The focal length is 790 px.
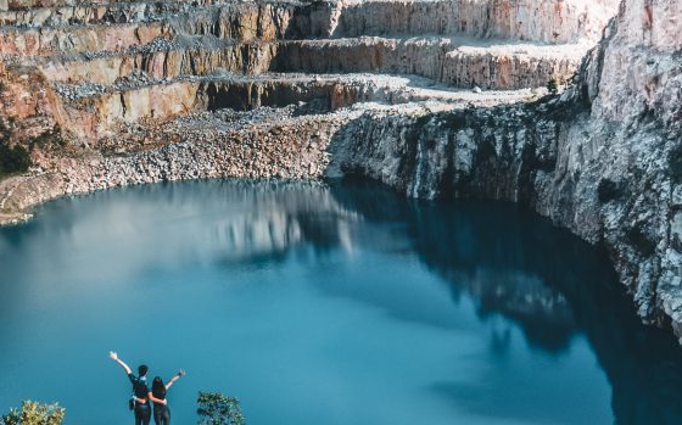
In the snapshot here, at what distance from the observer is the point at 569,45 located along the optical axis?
4436 centimetres

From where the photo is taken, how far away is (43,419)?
477 inches

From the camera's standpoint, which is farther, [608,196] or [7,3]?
[7,3]

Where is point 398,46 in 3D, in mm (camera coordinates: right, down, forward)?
(3501, -10193, 49479)

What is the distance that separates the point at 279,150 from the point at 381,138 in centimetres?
602

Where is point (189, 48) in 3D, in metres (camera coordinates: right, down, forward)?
(-9.94, -10.74, 51.56)

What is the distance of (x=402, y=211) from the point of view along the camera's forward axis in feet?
128

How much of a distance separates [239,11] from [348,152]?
16337mm

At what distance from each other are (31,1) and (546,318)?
39.5 m

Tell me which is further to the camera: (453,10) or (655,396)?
(453,10)

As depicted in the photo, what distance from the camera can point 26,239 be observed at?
3415 centimetres

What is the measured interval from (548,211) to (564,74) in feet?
31.8

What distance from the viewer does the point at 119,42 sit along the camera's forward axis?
50.1 metres

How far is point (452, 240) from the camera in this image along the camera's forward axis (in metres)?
34.4

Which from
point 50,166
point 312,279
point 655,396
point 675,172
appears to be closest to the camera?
point 655,396

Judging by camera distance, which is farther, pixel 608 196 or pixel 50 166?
pixel 50 166

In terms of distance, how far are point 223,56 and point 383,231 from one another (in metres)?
22.3

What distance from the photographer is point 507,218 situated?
121ft

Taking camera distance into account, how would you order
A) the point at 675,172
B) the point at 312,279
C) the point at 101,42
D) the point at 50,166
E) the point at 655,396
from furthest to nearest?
the point at 101,42 → the point at 50,166 → the point at 312,279 → the point at 675,172 → the point at 655,396

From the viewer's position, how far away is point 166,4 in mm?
53758

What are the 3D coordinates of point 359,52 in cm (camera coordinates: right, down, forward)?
(115, -1017, 5105)

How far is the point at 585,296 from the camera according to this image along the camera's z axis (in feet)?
91.1

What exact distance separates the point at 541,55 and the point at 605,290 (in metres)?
18.9
